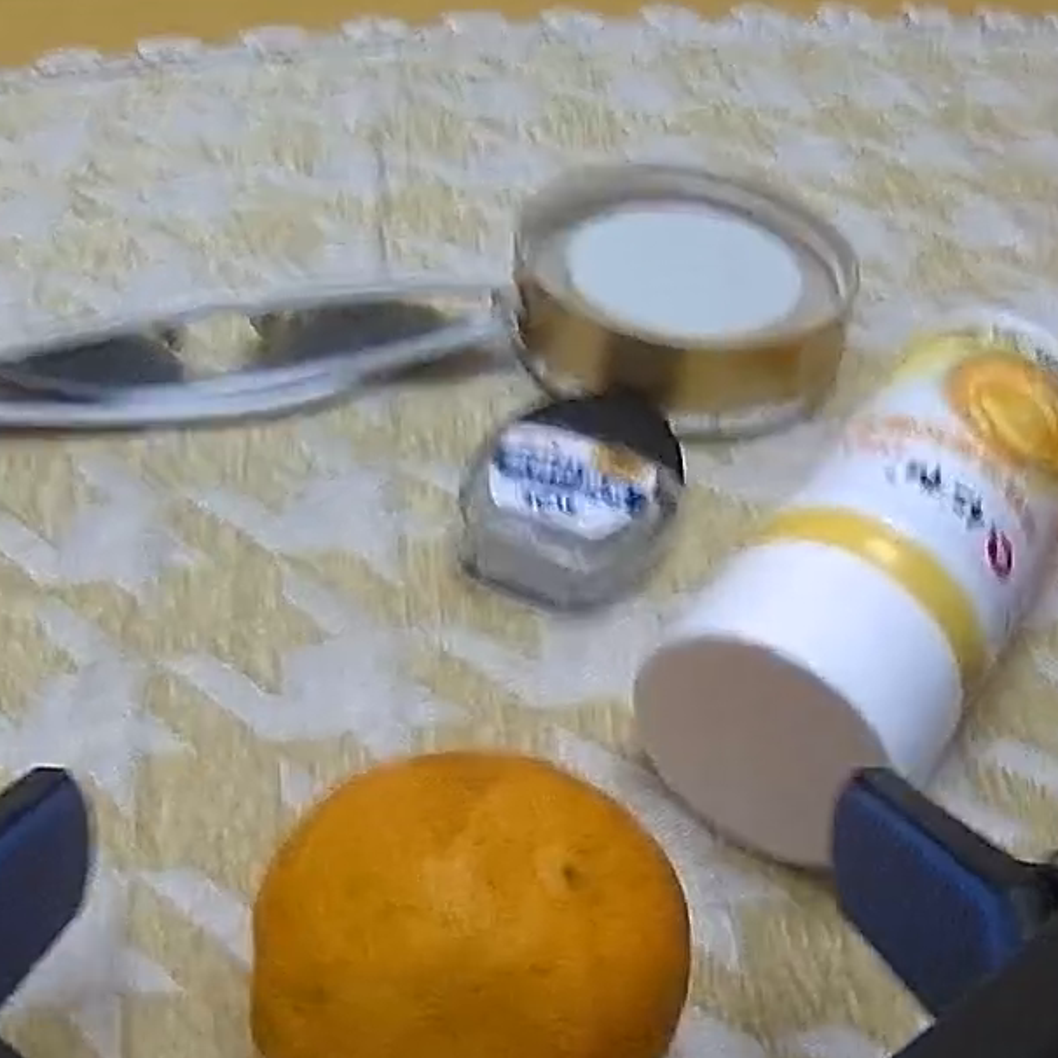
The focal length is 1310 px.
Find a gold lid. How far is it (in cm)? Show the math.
Position in the image: (692, 290)
Edges: (515, 260), (844, 339)
Size in the image = sqrt((844 - 515)**2 + (339 - 260)**2) = 338 px
Physical size ~ 7.3 cm
Depth = focal length * physical size / size in the image = 1310 * 7.3 / 338 = 28.3 cm
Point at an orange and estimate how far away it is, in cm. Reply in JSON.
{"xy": [468, 938], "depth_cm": 13.3}
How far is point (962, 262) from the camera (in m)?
0.334
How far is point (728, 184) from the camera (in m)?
0.311
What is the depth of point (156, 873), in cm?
19.2
